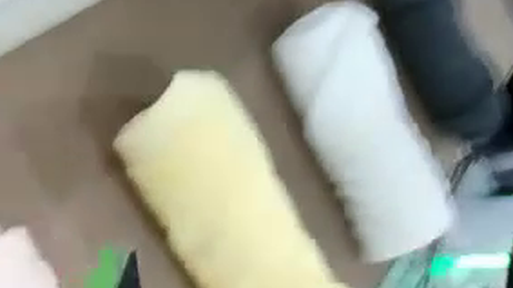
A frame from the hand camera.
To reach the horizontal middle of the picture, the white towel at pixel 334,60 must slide left.
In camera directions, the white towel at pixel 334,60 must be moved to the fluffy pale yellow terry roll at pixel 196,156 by 8.3 cm to the left, 5.8 cm down and 12.5 cm back.
